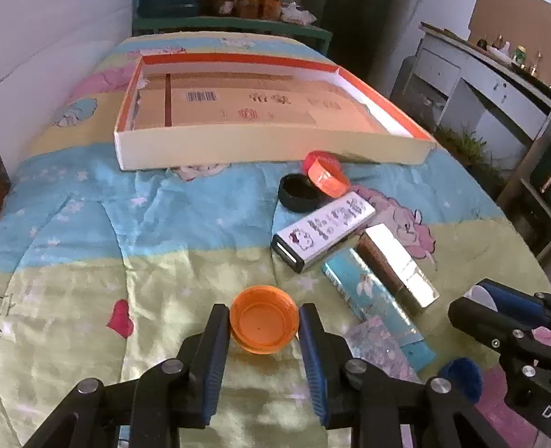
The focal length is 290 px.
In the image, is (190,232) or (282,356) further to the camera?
(190,232)

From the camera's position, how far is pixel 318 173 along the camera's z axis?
0.18 m

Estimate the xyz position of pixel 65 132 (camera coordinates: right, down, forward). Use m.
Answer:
(-0.201, -0.092, 0.209)

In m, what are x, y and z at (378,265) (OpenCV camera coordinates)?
(0.061, 0.024, 0.157)

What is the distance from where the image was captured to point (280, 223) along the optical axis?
17.8 cm

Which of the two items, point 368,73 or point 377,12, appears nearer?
point 377,12

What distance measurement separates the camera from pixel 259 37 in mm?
658

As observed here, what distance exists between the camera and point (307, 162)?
0.22 metres

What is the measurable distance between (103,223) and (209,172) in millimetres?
83

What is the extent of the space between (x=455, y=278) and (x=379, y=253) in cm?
7.8

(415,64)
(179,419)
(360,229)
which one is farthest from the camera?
(415,64)

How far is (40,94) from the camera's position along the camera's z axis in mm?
201

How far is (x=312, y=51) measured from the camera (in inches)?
24.95

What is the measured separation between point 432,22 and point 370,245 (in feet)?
7.88

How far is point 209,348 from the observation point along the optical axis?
0.280 ft

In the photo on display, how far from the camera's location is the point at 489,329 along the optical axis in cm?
10.8

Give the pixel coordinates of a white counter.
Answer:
(499, 77)

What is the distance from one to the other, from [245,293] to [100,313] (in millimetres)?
73
